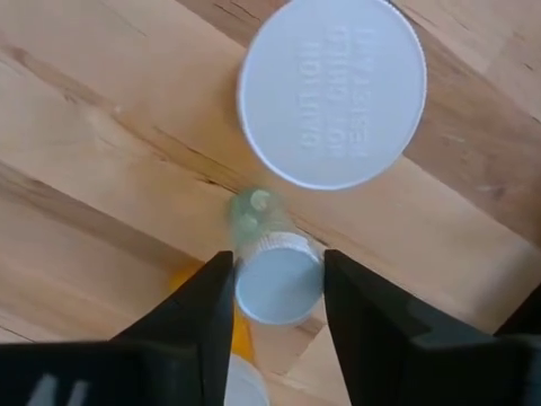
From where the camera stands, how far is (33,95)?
5.31 inches

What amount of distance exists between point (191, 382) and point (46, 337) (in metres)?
0.154

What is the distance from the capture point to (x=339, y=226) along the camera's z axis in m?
0.171

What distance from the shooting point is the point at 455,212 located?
0.578 ft

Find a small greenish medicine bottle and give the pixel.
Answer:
(253, 214)

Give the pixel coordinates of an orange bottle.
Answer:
[241, 338]

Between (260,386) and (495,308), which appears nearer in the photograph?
(260,386)

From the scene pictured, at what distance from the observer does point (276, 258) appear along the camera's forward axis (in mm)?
99

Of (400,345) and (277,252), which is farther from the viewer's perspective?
(277,252)

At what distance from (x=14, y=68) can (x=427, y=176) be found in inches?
6.85

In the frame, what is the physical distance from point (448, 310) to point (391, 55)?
0.157m

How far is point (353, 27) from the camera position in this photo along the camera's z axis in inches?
3.20

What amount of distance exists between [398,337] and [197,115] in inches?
4.46

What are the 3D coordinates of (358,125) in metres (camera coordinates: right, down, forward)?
(0.021, -0.018, 0.088)

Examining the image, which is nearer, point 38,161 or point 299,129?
point 299,129

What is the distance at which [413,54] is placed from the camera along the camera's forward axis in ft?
0.279

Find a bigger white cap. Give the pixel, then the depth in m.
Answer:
(333, 91), 0.085 m

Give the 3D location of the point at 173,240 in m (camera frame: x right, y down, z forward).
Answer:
(-0.044, 0.017, 0.162)

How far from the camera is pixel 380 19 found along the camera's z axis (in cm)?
8.2

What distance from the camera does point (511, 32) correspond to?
15.2 centimetres
